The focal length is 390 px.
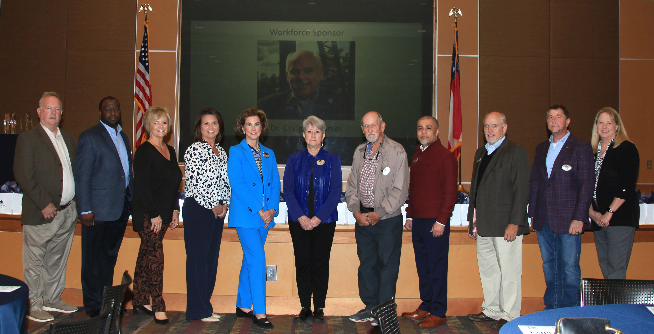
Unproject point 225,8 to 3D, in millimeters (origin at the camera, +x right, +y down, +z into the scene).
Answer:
(-1653, -2589, 6418)

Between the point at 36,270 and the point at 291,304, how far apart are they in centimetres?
215

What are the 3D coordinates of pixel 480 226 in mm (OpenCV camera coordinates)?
(1262, 488, 3230)

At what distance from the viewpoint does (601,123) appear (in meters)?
3.25

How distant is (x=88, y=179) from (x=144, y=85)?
319 cm

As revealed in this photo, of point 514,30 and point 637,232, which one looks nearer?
point 637,232

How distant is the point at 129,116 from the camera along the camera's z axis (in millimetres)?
6309

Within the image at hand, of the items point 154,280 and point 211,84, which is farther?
point 211,84

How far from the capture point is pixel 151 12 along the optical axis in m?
6.28

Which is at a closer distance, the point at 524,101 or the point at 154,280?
the point at 154,280

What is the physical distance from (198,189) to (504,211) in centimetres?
244

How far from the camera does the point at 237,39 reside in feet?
21.2

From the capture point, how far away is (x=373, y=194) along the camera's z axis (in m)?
3.25

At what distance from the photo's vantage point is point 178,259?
3547 mm

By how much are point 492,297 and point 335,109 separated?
3.97 meters

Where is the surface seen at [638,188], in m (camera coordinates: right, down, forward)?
(4.97, 0.34, 6.26)

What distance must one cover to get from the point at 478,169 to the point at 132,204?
2.85 metres

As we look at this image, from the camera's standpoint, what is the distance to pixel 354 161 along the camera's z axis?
3.44 metres

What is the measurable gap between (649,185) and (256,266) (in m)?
6.63

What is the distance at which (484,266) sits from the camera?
10.9ft

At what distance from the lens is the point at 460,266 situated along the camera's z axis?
355 cm
